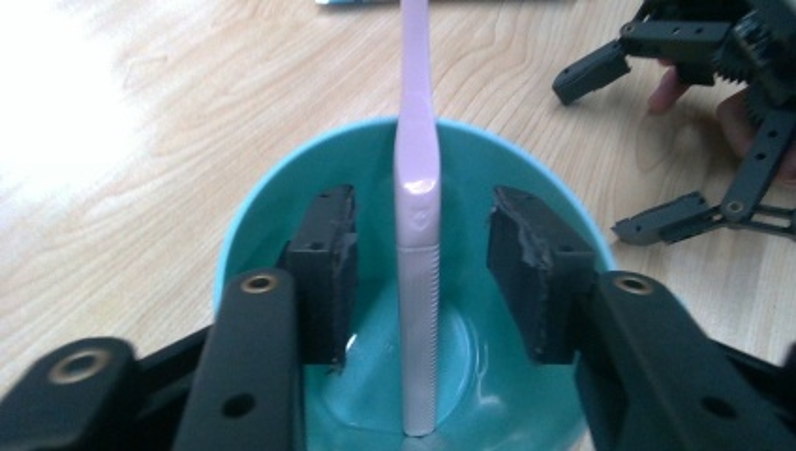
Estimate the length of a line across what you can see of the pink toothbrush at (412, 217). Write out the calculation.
Actual size ≈ 1.1 cm
Edges: (397, 217), (440, 217)
Size in the image = 440 − 397 = 43 px
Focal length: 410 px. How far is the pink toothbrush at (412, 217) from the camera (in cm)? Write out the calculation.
Depth = focal length × actual size ÷ size in the image = 410 × 1.1 ÷ 43 = 10.5 cm
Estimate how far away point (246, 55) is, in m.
0.250
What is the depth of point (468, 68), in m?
0.265
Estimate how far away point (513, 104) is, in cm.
25.4
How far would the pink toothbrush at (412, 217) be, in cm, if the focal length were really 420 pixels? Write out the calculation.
Depth = focal length × actual size ÷ size in the image = 420 × 1.1 ÷ 43 = 10.7 cm
